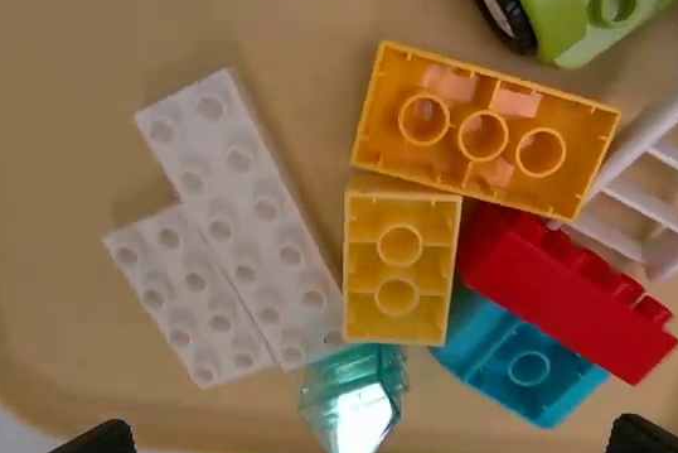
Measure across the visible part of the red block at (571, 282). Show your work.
Real size: about 2.7 cm
Endpoints: (543, 329), (591, 251)
Size in pixels = sqrt((591 - 543)^2 + (329 - 251)^2) = 92 px
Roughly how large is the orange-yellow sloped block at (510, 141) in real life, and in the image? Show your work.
Real size: about 6.5 cm
Endpoints: (365, 102), (598, 165)
Size in pixels = sqrt((598 - 365)^2 + (165 - 102)^2) = 241 px
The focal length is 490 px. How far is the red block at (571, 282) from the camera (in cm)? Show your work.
Distance = focal length * real size / size in pixels = 490 * 2.7 / 92 = 14.4 cm
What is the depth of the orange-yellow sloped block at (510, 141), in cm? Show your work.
Distance = focal length * real size / size in pixels = 490 * 6.5 / 241 = 13.2 cm
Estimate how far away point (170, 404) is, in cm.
20.4
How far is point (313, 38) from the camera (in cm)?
14.6
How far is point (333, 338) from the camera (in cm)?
17.7
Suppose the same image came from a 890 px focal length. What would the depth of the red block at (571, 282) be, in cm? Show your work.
Distance = focal length * real size / size in pixels = 890 * 2.7 / 92 = 26.1 cm
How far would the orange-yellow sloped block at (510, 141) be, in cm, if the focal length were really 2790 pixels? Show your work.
Distance = focal length * real size / size in pixels = 2790 * 6.5 / 241 = 75.2 cm
